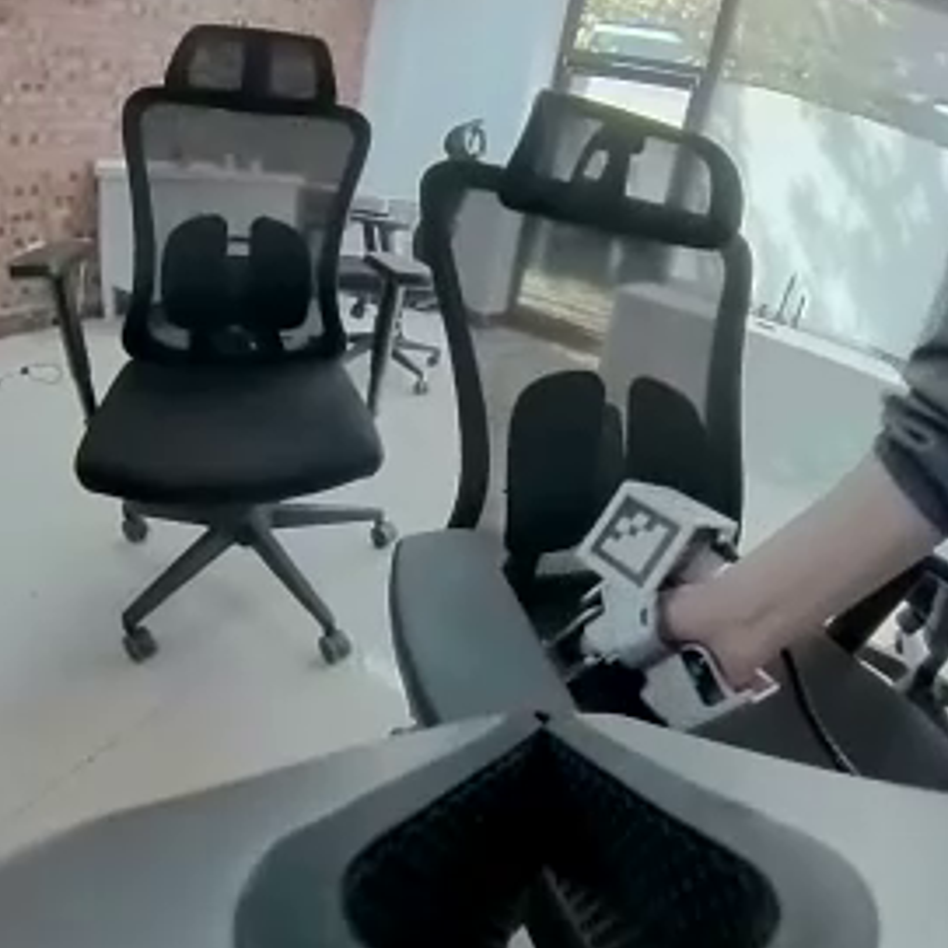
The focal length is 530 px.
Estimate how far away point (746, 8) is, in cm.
247.1
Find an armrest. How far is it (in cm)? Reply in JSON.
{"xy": [456, 631], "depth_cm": 30.4}
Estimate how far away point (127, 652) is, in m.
0.838
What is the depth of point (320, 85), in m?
0.939
